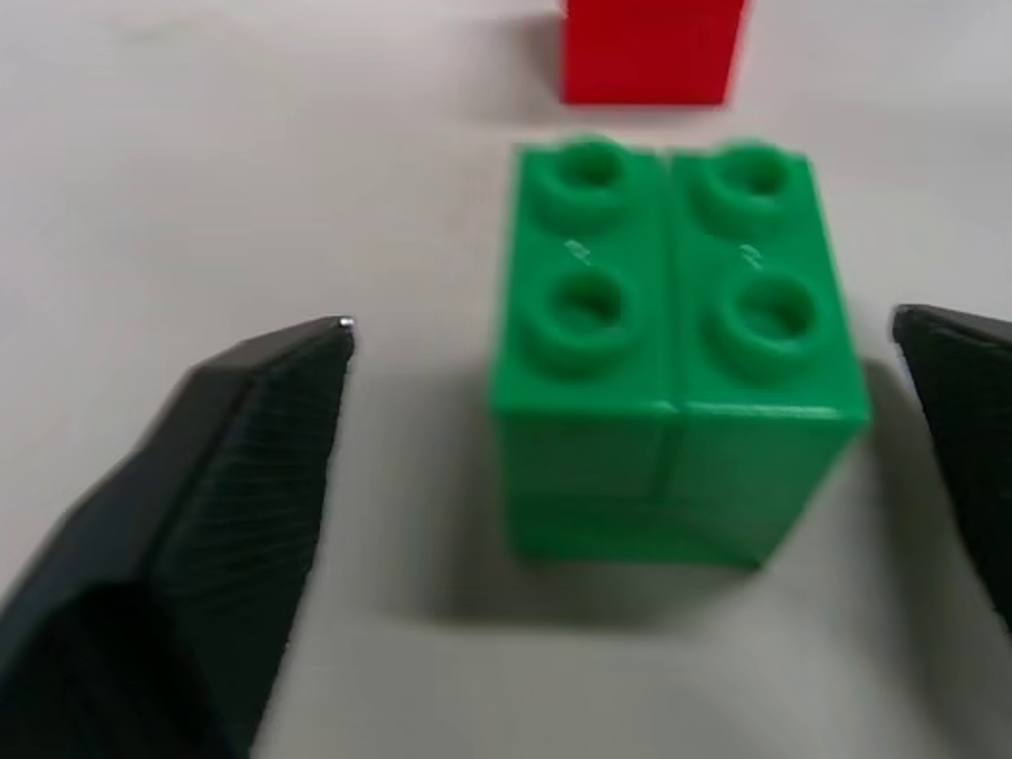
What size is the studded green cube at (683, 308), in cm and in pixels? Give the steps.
True size ≈ 4.5 cm
Opposite edges: (674, 559), (690, 153)
Apparent size = √((690 - 674)² + (559 - 153)²) = 406 px
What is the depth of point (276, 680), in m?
0.070
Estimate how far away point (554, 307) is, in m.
0.070
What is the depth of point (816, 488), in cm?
7.4
